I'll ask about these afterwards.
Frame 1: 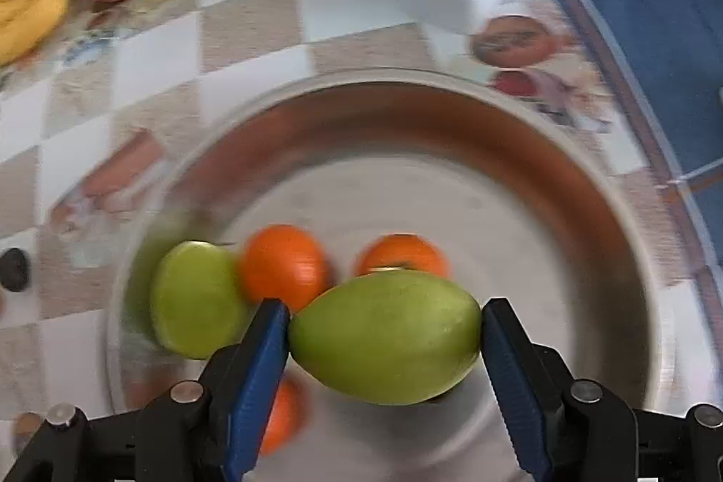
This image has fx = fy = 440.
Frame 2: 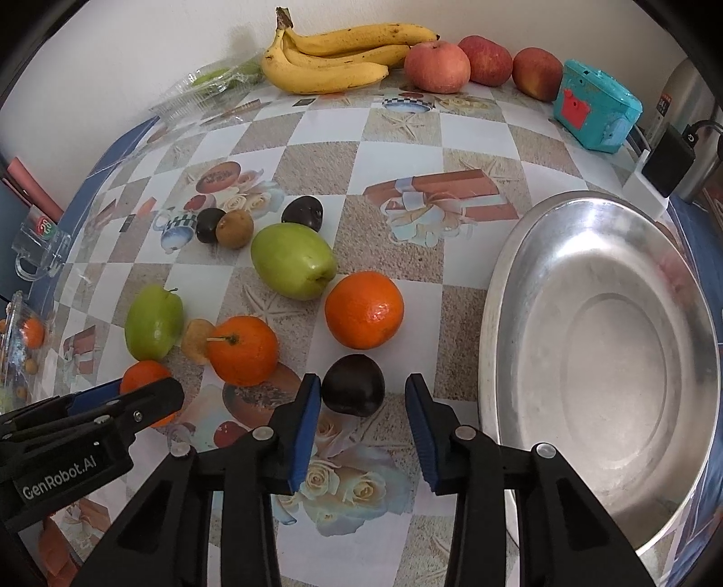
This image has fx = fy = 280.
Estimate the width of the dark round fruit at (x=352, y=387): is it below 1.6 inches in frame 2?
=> Yes.
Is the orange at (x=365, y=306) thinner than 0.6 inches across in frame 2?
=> No.
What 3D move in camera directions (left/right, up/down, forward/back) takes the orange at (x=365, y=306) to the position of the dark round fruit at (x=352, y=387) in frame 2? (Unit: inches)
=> Left 0.2 inches, down 1.4 inches, back 0.1 inches.
